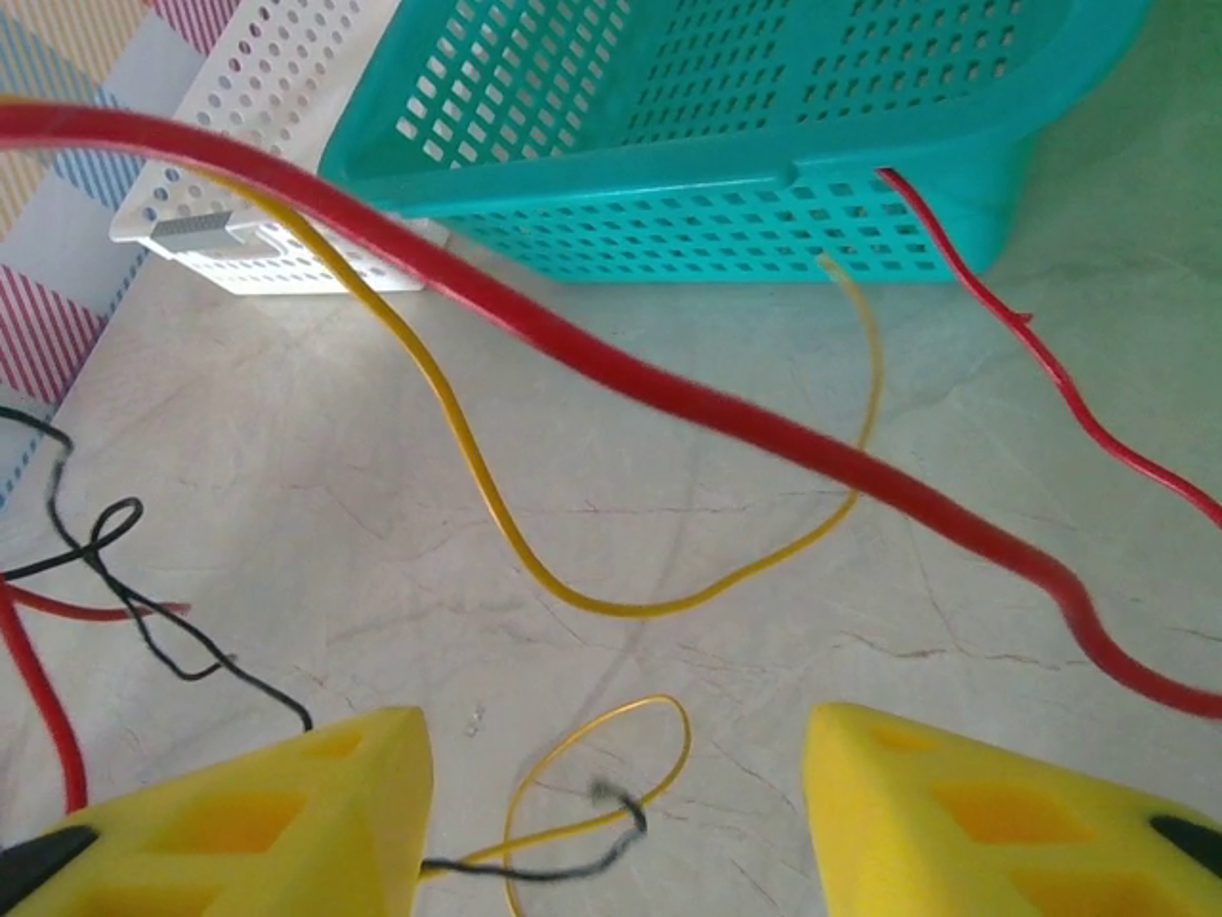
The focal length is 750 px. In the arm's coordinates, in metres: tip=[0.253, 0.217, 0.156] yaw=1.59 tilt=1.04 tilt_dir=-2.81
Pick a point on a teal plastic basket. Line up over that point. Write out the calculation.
Teal plastic basket: at (516, 96)
Going straight down, the gripper lands at: (864, 813)
Gap right in the image ≈ -0.088 m
Gap up in the image ≈ 0.294 m
Image right, in the arm's axes = (cos(yaw), sin(yaw)) = (cos(1.59), sin(1.59)) = (-0.019, 1.000)
Image up, in the arm's axes = (-sin(yaw), cos(yaw)) = (-1.000, -0.019)
Move = gap right × image right + gap up × image up = -0.088 × (-0.019, 1.000) + 0.294 × (-1.000, -0.019) = (-0.292, -0.094) m
Goal = tip + move = (0.253, 0.217) + (-0.292, -0.094) = (-0.039, 0.123) m
Distance to move = √((-0.292)² + (-0.094)²) = 0.307 m
Lined up already (within 0.02 m)? 0.307 ≥ 0.02, so no
